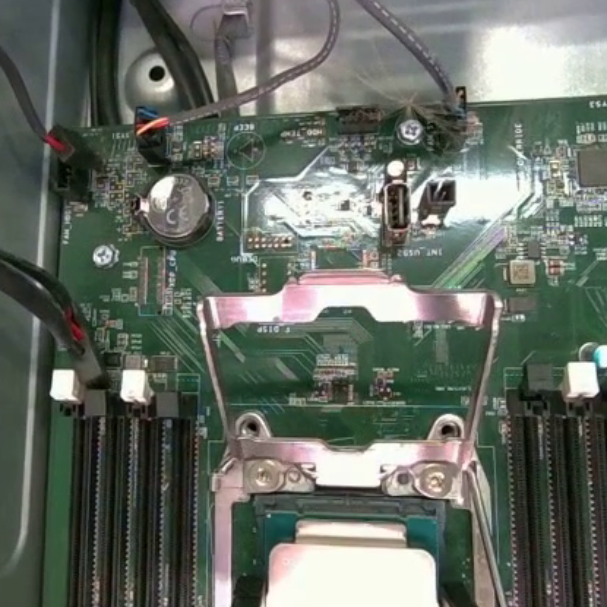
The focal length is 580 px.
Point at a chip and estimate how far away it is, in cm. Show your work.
Position in the image: (598, 164)
Opposite edges: (598, 148), (598, 187)
Span in pixels = 187 − 148 = 39 px
True span ≈ 1.2 cm
Distance = focal length × true span ÷ span in pixels = 580 × 1.2 ÷ 39 = 17.8 cm
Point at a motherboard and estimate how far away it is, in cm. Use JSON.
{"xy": [572, 209], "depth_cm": 16.3}
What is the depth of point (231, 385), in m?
0.171
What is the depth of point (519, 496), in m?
0.153
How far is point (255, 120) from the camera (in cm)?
18.1
